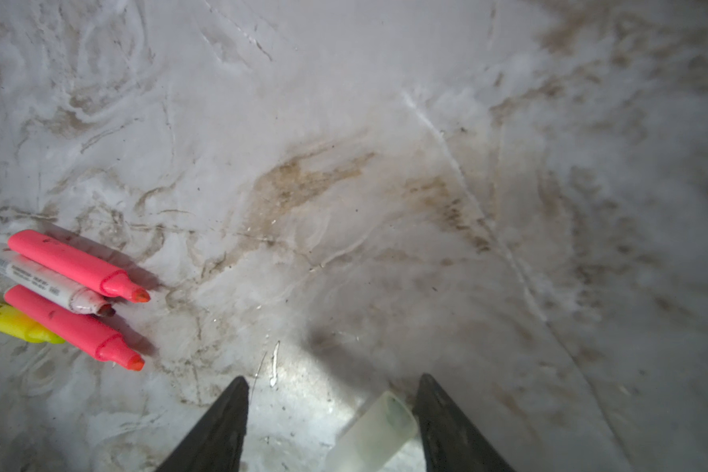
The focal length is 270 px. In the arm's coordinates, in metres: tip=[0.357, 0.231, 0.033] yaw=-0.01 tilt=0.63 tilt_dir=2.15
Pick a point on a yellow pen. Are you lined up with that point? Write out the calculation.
Yellow pen: at (16, 319)
Spot straight below the gripper: (344, 371)
Error right in the picture ≈ -0.220 m
Error up in the picture ≈ 0.003 m
Picture right, in the arm's axes = (cos(yaw), sin(yaw)) = (cos(-0.01), sin(-0.01)) = (1.000, -0.010)
Picture up, in the arm's axes = (-sin(yaw), cos(yaw)) = (0.010, 1.000)
Move = error right × picture right + error up × picture up = -0.220 × (1.000, -0.010) + 0.003 × (0.010, 1.000) = (-0.220, 0.005) m
Target = tip + move = (0.357, 0.231) + (-0.220, 0.005) = (0.137, 0.236) m
Distance to move = √((-0.220)² + 0.005²) = 0.220 m
Lined up (within 0.02 m)? 0.220 ≥ 0.02, so no
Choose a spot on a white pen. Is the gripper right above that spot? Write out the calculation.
White pen: at (50, 284)
Spot straight below the gripper: (344, 371)
Error right in the picture ≈ -0.173 m
Error up in the picture ≈ 0.027 m
Picture right, in the arm's axes = (cos(yaw), sin(yaw)) = (cos(-0.01), sin(-0.01)) = (1.000, -0.010)
Picture up, in the arm's axes = (-sin(yaw), cos(yaw)) = (0.010, 1.000)
Move = error right × picture right + error up × picture up = -0.173 × (1.000, -0.010) + 0.027 × (0.010, 1.000) = (-0.173, 0.029) m
Target = tip + move = (0.357, 0.231) + (-0.173, 0.029) = (0.184, 0.260) m
Distance to move = √((-0.173)² + 0.029²) = 0.175 m
Lined up (within 0.02 m)? 0.175 ≥ 0.02, so no
